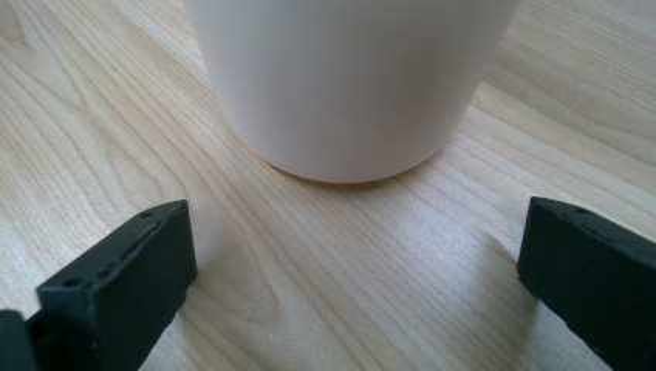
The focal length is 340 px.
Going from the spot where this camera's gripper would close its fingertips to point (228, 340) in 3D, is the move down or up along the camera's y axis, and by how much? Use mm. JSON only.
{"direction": "down", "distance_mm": 33}

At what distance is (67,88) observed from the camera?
0.415 feet

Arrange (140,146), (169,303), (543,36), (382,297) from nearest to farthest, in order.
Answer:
(169,303), (382,297), (140,146), (543,36)

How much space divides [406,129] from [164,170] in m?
0.079

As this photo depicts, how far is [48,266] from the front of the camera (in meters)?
0.097

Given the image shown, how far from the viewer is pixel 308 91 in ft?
0.236

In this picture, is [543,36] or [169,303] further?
[543,36]

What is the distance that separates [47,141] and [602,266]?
0.162m

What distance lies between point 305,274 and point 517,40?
12.9 centimetres

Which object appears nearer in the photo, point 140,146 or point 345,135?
point 345,135

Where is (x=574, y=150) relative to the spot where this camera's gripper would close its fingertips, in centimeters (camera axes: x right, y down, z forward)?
(7.7, -2.1, 0.3)

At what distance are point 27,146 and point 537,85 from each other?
187 mm

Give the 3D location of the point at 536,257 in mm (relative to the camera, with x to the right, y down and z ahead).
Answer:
(51, 17, 80)

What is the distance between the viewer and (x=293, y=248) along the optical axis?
10.0 cm

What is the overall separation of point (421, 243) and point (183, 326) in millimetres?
71

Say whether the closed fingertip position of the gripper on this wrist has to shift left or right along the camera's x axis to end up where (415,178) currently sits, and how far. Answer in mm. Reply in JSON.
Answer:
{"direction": "right", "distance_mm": 20}

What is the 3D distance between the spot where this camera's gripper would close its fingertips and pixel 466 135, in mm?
49

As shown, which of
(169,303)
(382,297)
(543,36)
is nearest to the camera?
(169,303)

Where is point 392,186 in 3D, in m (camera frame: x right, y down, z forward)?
(0.021, 0.000, 0.109)

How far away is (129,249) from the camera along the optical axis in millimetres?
61

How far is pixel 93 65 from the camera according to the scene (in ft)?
0.432

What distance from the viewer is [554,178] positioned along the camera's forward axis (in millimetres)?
111

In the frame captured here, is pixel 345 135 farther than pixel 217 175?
No

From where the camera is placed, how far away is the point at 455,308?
9.3cm

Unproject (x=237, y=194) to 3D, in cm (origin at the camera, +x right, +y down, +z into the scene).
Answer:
(-2.9, 0.2, 10.8)

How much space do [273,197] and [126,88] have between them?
0.243 feet

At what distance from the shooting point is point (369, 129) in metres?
0.081
